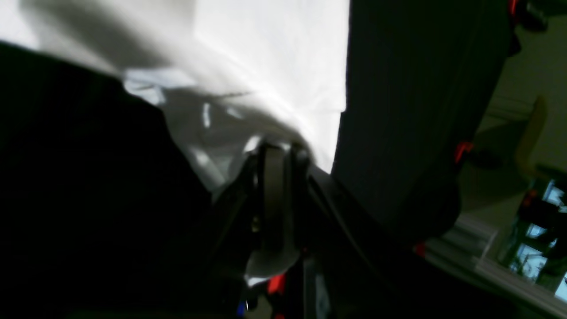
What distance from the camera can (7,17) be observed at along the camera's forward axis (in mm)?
72

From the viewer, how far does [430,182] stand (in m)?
0.355

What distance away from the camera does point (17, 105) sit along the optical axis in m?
0.080

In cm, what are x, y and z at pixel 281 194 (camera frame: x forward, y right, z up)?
(9.2, -0.1, -1.3)

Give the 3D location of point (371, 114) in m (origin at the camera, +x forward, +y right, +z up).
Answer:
(0.214, 0.077, 0.040)

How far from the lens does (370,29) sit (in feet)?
0.579

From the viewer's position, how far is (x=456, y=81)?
0.951 feet

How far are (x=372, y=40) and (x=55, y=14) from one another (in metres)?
0.180

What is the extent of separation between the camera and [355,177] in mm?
232

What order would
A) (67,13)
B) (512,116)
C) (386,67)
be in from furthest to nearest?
(512,116), (386,67), (67,13)

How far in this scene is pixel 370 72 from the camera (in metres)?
0.193

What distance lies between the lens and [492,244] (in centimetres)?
41.7

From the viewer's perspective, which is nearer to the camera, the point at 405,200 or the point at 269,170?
the point at 269,170

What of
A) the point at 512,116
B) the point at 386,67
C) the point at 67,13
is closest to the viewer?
the point at 67,13

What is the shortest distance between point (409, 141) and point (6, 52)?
30.4 centimetres

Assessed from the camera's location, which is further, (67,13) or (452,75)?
(452,75)

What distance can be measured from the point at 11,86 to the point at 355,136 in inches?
7.88

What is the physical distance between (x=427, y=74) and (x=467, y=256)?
1.063 feet

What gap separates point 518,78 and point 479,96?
4.676 feet

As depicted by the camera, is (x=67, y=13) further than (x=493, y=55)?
No

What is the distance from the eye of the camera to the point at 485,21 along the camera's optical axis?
11.31 inches

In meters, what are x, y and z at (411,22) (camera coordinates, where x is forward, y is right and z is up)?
(0.204, 0.108, 0.116)

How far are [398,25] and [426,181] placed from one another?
230 millimetres
